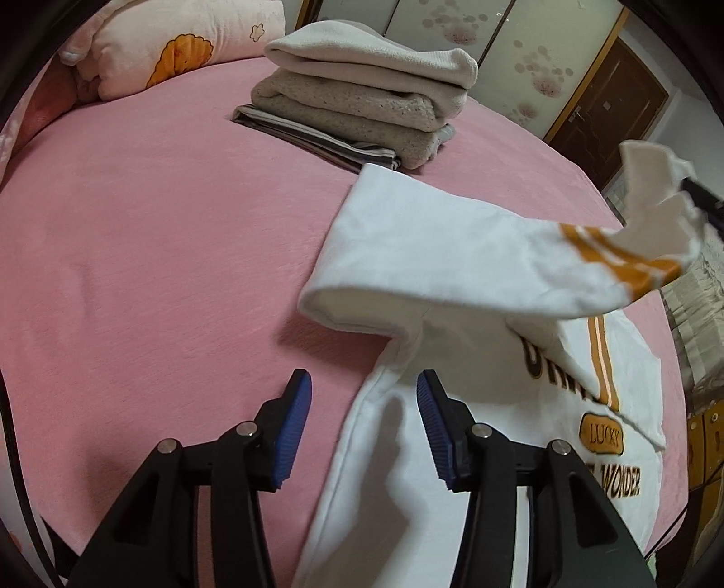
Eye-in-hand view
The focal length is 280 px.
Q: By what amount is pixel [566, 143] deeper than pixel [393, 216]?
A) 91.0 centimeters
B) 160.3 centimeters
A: B) 160.3 centimeters
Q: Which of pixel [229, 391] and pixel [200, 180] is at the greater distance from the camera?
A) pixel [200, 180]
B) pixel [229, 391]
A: A) pixel [200, 180]
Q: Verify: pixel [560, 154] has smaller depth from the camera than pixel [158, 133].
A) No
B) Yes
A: A) No
